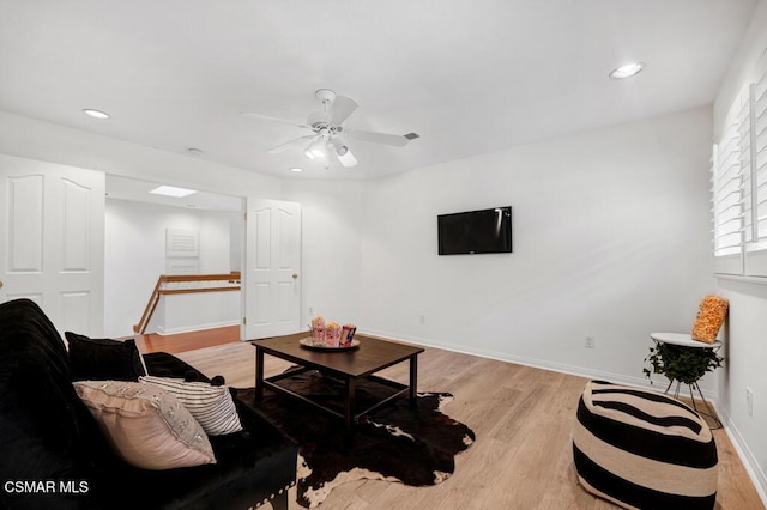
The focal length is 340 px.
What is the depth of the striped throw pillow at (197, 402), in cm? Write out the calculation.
Edge pixels: (148, 375), (226, 434)
True size ≈ 35.6 cm
Size in pixels = √((226 - 148)² + (434 - 375)²) = 98 px
Depth = focal length × true size / size in pixels = 340 × 35.6 / 98 = 123.5 cm
